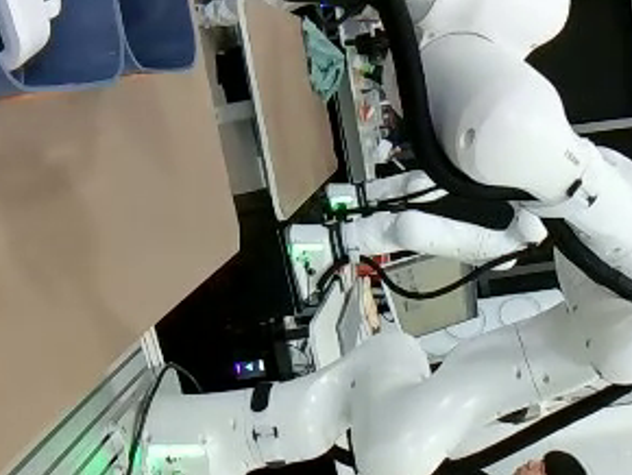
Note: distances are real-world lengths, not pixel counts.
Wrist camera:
[request] Measure the straight-line distance from the spot at (162, 369) to the spot at (349, 142).
[reply] roughly 2.08 m
[request] So how far away from us is the spot at (404, 25) in this picture?
[reply] The depth is 0.56 m.
[request] Which one is less deep in the scene, the spot at (273, 325) or the spot at (604, 20)?
[reply] I'd say the spot at (273, 325).
